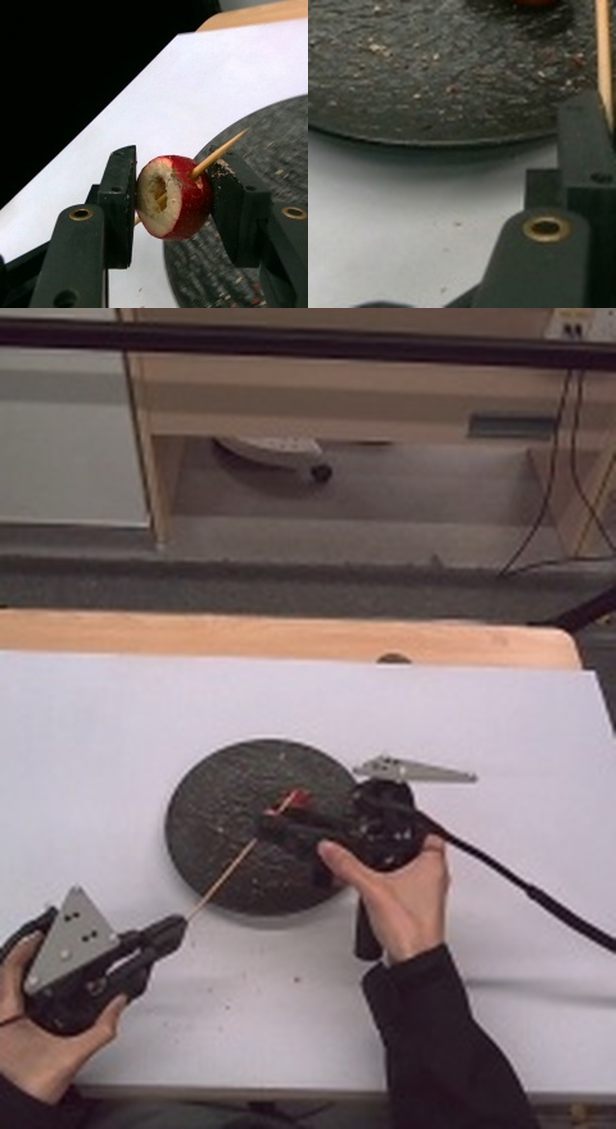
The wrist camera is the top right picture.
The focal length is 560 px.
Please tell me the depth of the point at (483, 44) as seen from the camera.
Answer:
0.236 m.
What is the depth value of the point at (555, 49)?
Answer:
0.229 m.
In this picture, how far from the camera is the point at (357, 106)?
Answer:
0.203 m.
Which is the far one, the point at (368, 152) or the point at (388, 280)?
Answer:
The point at (368, 152).
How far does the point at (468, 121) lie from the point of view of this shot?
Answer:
0.195 m.
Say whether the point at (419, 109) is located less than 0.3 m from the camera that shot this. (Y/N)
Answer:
Y.
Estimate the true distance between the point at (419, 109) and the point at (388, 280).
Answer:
0.061 m.
